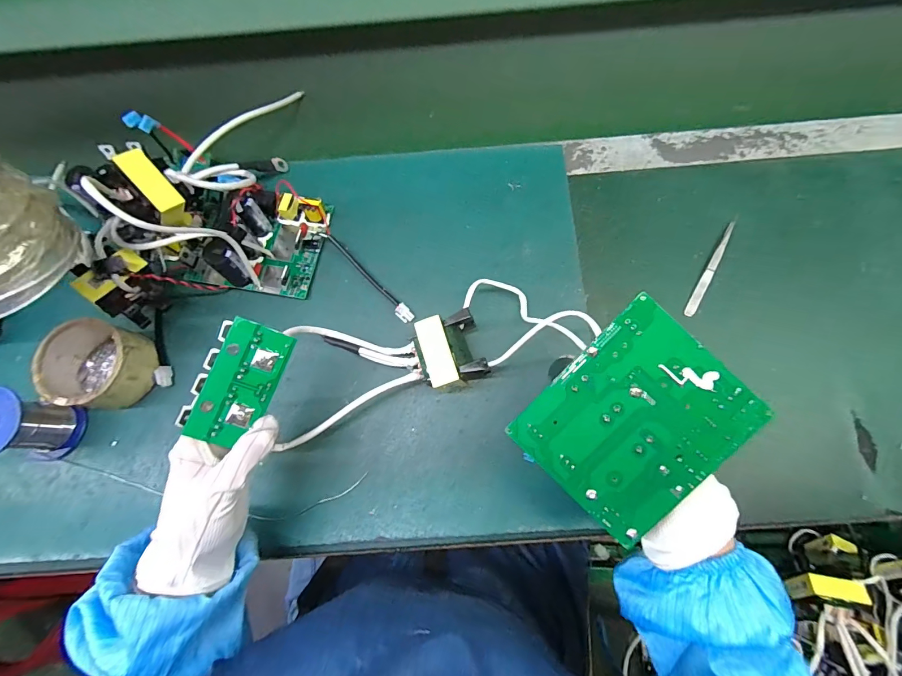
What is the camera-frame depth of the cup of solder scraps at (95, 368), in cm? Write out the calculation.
Opposite edges: (31, 362), (159, 362)
True size parallel to the image plane ≈ 12.9 cm
Size in pixels = 159 − 31 = 128 px
Focal length ≈ 400 px
Distance = focal length × true size ÷ size in pixels = 400 × 12.9 ÷ 128 = 40.3 cm
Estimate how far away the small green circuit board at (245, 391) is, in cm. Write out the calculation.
Opposite edges: (267, 327), (209, 444)
True size parallel to the image plane ≈ 9.7 cm
Size in pixels = √((267 − 209)² + (444 − 327)²) = 131 px
Distance = focal length × true size ÷ size in pixels = 400 × 9.7 ÷ 131 = 29.6 cm
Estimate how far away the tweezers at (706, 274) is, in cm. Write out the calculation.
Opposite edges: (734, 220), (687, 316)
True size parallel to the image plane ≈ 11.7 cm
Size in pixels = √((734 − 687)² + (316 − 220)²) = 107 px
Distance = focal length × true size ÷ size in pixels = 400 × 11.7 ÷ 107 = 43.7 cm
